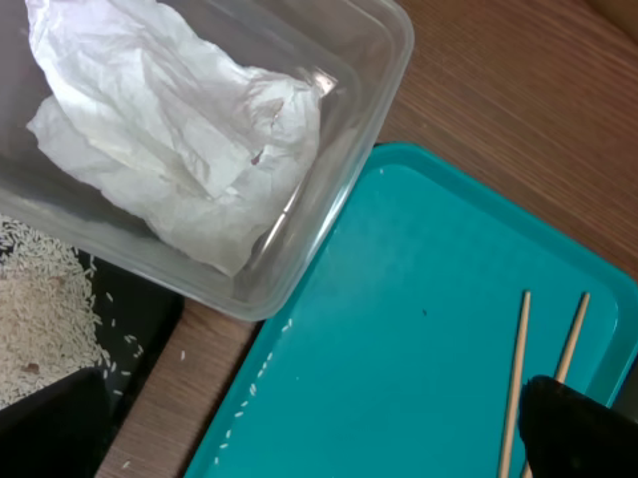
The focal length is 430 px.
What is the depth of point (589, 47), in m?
0.372
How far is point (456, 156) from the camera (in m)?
0.352
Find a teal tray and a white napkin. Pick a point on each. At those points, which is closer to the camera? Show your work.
Teal tray: pixel (375, 369), depth ≈ 34.4 cm
White napkin: pixel (177, 128), depth ≈ 24.9 cm
Depths: 24.9 < 34.4
Answer: white napkin
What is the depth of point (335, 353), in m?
0.337
